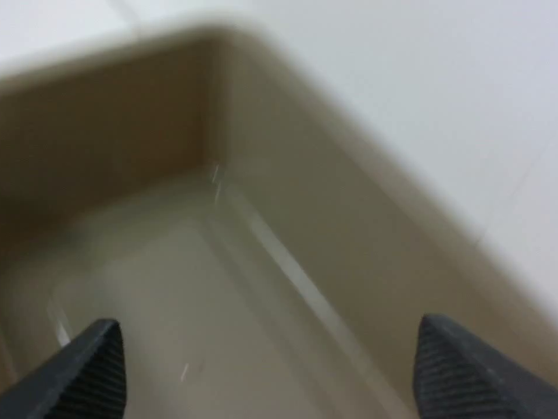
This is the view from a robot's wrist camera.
what depth is pixel (278, 241) at
[centimetres]
34.9
Tell me the distance from the viewpoint to pixel (501, 397). [centimetres]
8.3
Pixel (90, 237) — depth, in centimetres?
34.1
In terms of distance to the camera, which is greater: pixel (555, 84) or pixel (301, 166)?
pixel (301, 166)
Estimate how far from the lens pixel (4, 304) is. [centimetres]
30.3
How far is pixel (385, 372) from where the picture was taken, in centimetres?
30.1
